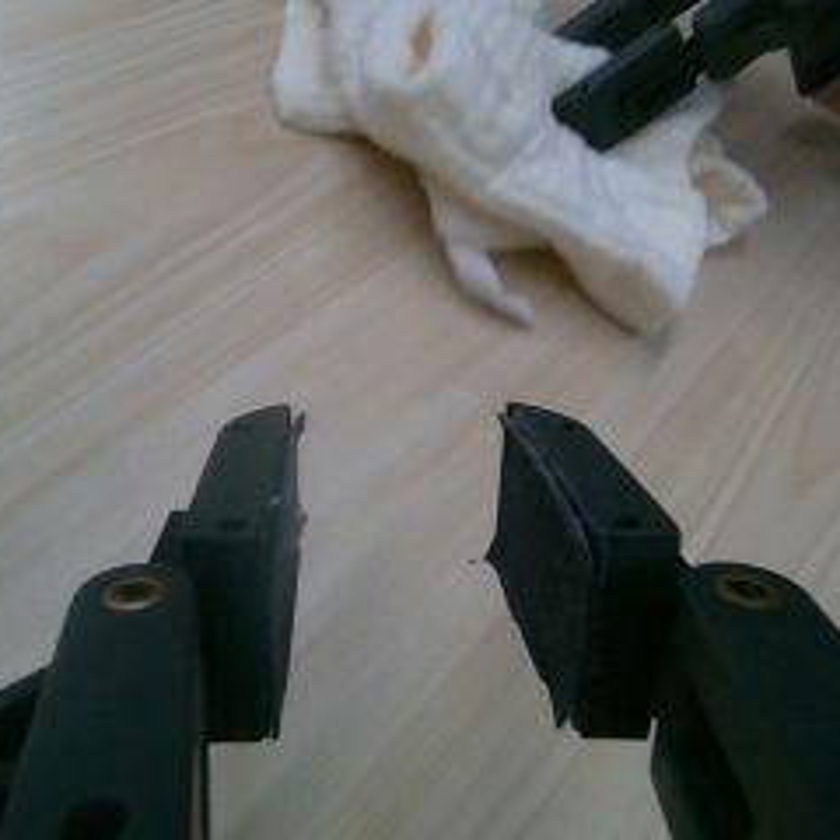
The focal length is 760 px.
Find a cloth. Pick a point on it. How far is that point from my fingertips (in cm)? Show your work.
Where the fingertips would meet: at (390, 470), depth ≈ 11.4 cm
Cloth: at (432, 78), depth ≈ 19.8 cm
Ahead = object depth - fingertip depth = 19.8 - 11.4 = 8.4 cm
Right of the fingertips ≈ 1.8 cm
Down from the fingertips ≈ -9.7 cm
Total distance = √(ahead² + right² + down²) = √(8.4² + 1.8² + (-9.7)²) = 13.0 cm
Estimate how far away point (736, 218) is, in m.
0.230
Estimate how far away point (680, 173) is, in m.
0.224
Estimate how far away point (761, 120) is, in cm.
28.9
